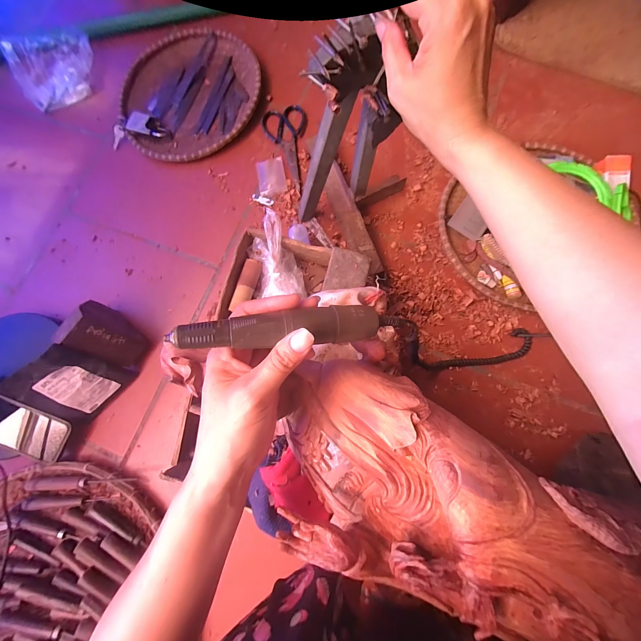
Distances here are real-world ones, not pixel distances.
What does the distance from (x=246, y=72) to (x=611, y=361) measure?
2.723ft

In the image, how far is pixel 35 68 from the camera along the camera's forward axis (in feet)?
2.086

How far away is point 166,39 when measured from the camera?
25.45 inches

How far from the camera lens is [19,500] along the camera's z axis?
50.4 centimetres

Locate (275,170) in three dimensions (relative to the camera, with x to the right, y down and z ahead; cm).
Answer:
(-9.6, -32.0, 59.4)

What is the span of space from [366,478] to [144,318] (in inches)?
21.01

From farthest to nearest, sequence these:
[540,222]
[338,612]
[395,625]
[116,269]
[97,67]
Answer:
1. [97,67]
2. [116,269]
3. [395,625]
4. [338,612]
5. [540,222]

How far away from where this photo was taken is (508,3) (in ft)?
1.846

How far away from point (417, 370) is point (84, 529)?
64.0 cm

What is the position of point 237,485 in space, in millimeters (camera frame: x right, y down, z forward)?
(-60, 119, 201)

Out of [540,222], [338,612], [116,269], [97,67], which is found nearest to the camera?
[540,222]

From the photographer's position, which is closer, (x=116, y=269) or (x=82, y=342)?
(x=82, y=342)

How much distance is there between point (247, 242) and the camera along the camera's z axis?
1.530 feet

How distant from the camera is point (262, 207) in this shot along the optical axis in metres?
0.594

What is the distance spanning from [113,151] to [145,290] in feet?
1.123

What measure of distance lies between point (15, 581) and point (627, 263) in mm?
867

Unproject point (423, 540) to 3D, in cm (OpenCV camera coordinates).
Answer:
(7.8, 16.7, 21.2)

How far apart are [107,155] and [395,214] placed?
0.657 meters

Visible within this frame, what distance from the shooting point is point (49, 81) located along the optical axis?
0.657 metres

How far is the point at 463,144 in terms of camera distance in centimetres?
20.7

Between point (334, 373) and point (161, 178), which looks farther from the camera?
point (161, 178)

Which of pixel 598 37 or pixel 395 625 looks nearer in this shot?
pixel 395 625

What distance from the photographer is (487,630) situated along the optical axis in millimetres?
194
